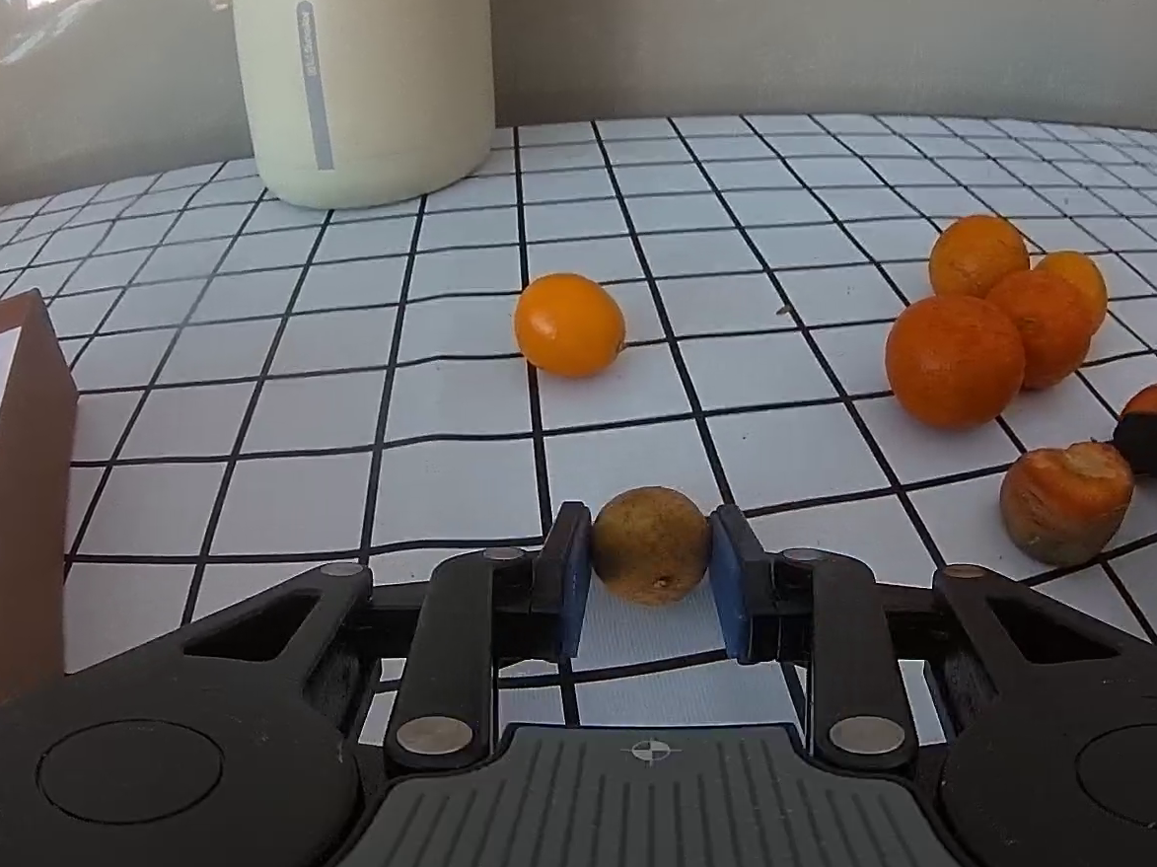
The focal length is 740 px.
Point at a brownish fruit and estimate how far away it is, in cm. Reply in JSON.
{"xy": [649, 543], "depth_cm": 13.1}
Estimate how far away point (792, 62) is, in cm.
47.4
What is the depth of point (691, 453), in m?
0.205
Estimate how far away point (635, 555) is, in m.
0.131
